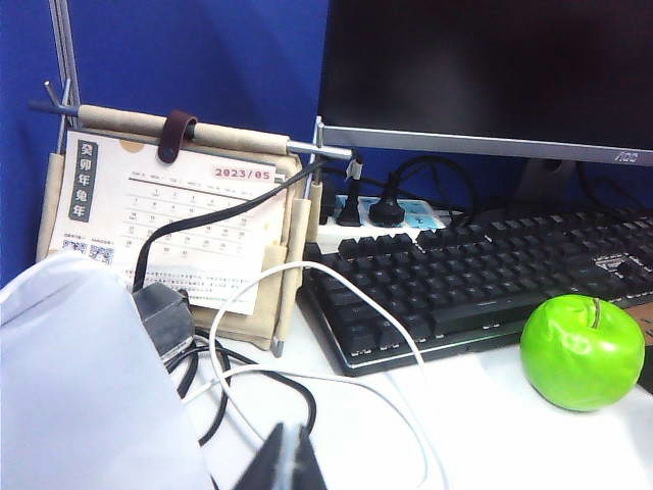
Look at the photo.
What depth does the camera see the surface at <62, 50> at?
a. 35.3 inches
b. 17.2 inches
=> b
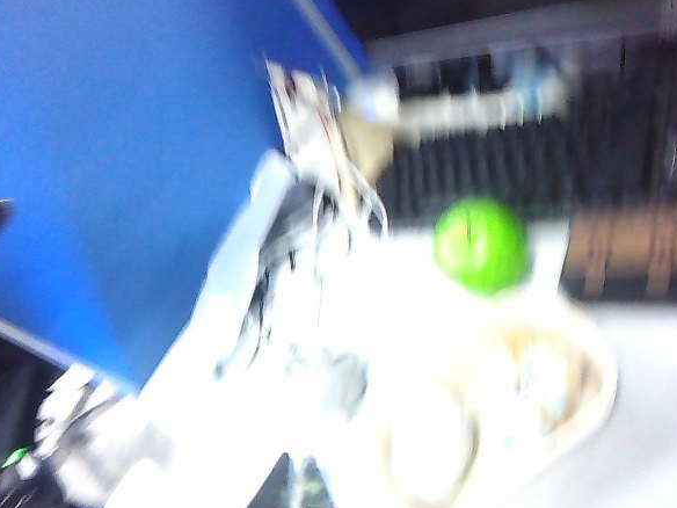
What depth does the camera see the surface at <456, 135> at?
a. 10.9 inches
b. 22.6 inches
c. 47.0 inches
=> b
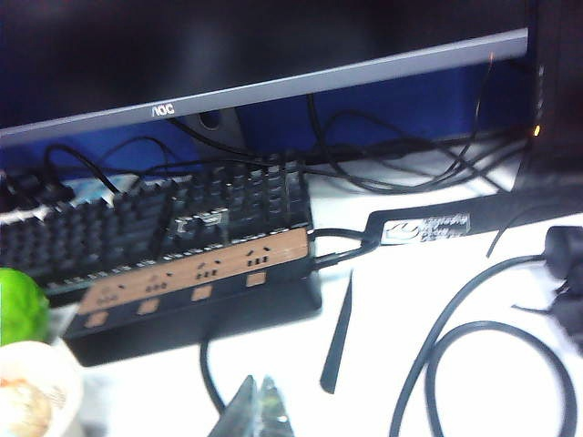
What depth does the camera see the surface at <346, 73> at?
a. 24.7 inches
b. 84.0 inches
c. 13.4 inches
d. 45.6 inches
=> c
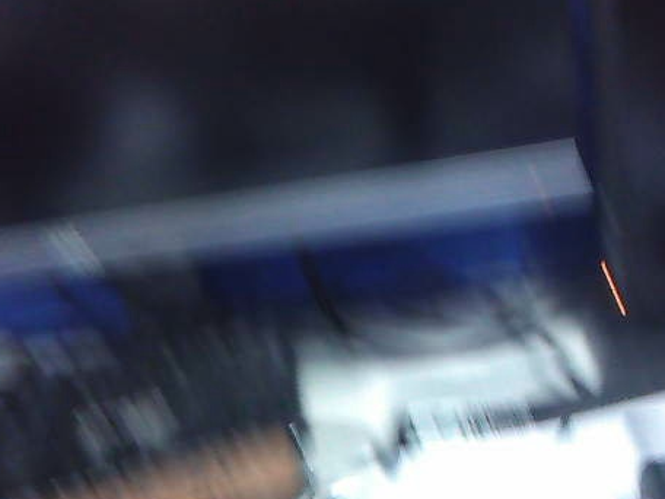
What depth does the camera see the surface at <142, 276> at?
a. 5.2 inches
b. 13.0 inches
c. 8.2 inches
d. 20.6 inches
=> d
